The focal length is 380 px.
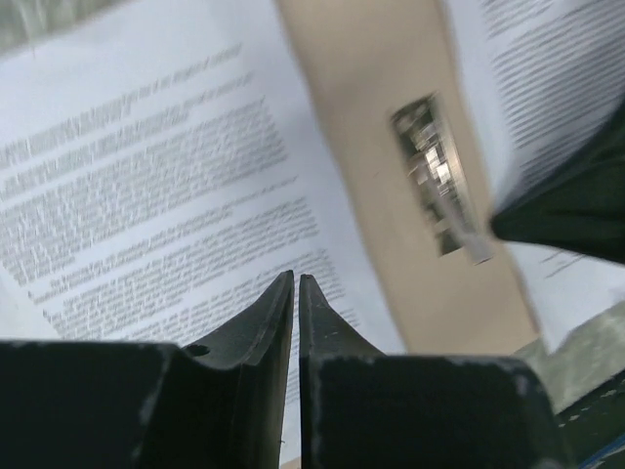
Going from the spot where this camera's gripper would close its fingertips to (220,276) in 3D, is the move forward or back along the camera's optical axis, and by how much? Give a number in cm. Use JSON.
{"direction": "forward", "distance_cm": 7.6}

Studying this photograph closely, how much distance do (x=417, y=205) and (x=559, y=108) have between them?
0.108 meters

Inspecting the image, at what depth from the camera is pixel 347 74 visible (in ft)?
0.676

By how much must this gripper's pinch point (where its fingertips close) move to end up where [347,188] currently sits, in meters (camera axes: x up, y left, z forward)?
(0.046, -0.027, 0.076)

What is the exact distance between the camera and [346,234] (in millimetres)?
234

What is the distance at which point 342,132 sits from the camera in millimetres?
215

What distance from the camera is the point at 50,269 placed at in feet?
0.674

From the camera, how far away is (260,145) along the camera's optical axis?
0.678ft

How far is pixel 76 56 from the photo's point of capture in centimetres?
17.9

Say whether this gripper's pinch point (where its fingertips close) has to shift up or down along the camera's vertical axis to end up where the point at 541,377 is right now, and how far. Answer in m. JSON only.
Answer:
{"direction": "down", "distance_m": 0.097}

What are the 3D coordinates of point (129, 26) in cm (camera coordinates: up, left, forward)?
(10.0, 8.6, 18.0)

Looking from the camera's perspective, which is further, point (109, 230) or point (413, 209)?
point (413, 209)

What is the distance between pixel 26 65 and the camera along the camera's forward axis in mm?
177

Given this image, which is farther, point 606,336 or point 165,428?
point 606,336

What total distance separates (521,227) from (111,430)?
0.819ft

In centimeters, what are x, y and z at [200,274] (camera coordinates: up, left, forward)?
(-2.2, 6.4, 22.3)

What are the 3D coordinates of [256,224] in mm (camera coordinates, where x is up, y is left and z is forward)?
(7, 32, 220)

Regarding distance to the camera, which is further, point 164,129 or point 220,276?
point 220,276

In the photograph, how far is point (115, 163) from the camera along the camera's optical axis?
0.196m

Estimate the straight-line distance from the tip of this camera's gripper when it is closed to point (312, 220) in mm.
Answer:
82

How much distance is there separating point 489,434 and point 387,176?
207mm

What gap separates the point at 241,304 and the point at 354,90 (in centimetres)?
14.0

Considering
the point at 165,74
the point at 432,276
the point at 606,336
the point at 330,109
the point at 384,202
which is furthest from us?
the point at 606,336

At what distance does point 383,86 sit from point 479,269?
0.140 m

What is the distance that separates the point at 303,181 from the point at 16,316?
6.92 inches

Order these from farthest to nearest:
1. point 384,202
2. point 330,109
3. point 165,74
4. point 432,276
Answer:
point 432,276, point 384,202, point 330,109, point 165,74

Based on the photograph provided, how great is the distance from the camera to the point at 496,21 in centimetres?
21.3
